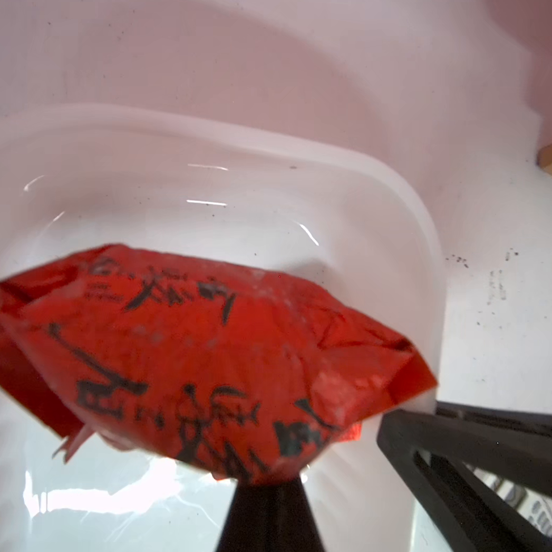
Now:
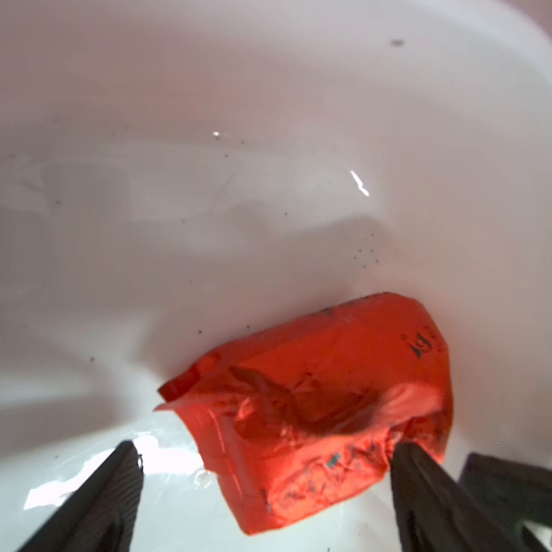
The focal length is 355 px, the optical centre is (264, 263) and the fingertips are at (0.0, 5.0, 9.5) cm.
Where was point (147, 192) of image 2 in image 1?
[158, 233]
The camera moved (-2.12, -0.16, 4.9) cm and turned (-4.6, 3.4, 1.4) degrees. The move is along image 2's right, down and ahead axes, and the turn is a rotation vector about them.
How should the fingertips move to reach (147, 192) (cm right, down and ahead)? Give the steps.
In image 1: (158, 233)
Lens distortion: small, but non-square pixels can throw off triangulation
Depth by eye ≈ 9.8 cm
Right of the camera ≈ -3.2 cm
Down from the camera ≈ -1.8 cm
From the fingertips = (right, down, depth) − fingertips = (-3.2, -1.8, 9.8) − (0.0, 5.0, 9.5) = (-3.2, -6.8, 0.3) cm
Between the fingers? no
